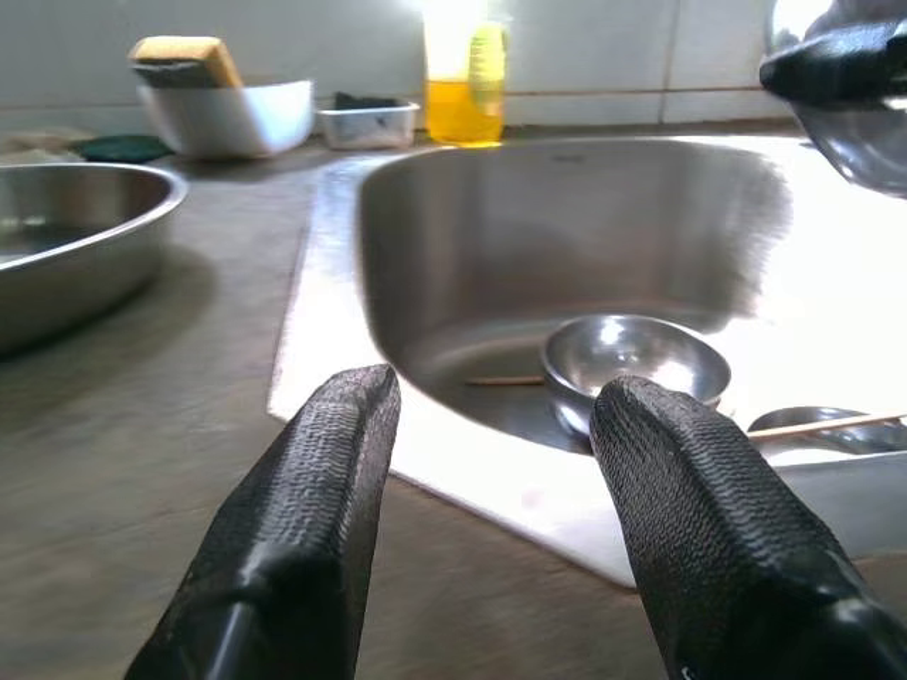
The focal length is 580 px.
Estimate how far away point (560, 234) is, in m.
0.558
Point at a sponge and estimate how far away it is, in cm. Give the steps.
Pixel: (189, 61)
Edges: (131, 61), (233, 61)
Span in pixels = 233 - 131 = 102 px
Real span: about 7.4 cm
Depth = focal length * real span / span in pixels = 580 * 7.4 / 102 = 42.1 cm
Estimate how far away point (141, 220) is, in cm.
20.3
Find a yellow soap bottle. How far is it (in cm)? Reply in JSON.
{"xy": [465, 78], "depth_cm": 48.5}
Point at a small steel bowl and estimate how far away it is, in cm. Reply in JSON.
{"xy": [637, 361], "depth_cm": 48.3}
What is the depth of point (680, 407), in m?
0.082
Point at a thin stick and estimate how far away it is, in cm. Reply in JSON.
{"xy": [817, 427], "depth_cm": 42.5}
